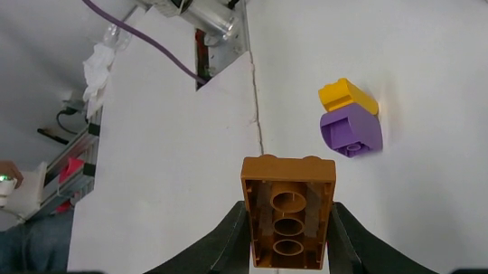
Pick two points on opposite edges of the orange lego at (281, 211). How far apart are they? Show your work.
Real size ≈ 3.0 cm
Edges: (248, 210), (329, 213)
Size in the image = sqrt((329 - 248)^2 + (213 - 210)^2) = 81 px
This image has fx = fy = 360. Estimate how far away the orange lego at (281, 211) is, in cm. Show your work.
Depth = focal length * real size / size in the image = 360 * 3.0 / 81 = 13.3 cm
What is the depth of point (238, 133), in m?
0.497
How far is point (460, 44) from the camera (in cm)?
32.5
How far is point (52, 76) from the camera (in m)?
1.168
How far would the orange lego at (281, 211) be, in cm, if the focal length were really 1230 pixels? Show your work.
Depth = focal length * real size / size in the image = 1230 * 3.0 / 81 = 45.6 cm
